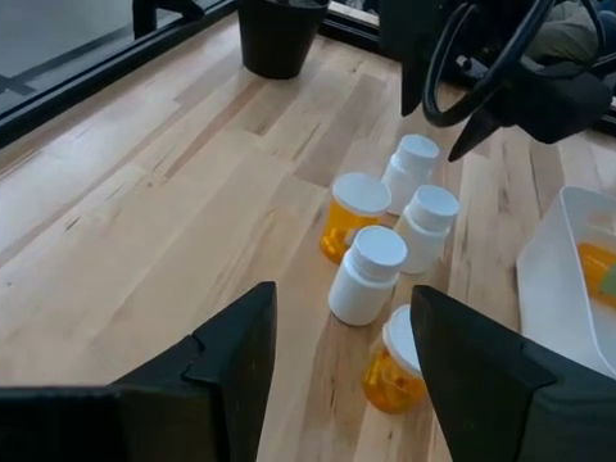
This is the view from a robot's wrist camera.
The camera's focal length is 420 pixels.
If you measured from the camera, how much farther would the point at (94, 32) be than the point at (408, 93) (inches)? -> 83.4 inches
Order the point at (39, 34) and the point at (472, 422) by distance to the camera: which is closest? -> the point at (472, 422)
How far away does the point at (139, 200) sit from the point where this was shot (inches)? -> 14.0 inches
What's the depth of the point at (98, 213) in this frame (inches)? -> 13.3 inches
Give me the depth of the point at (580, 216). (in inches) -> 14.6 inches
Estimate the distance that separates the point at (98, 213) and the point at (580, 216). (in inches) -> 16.5 inches
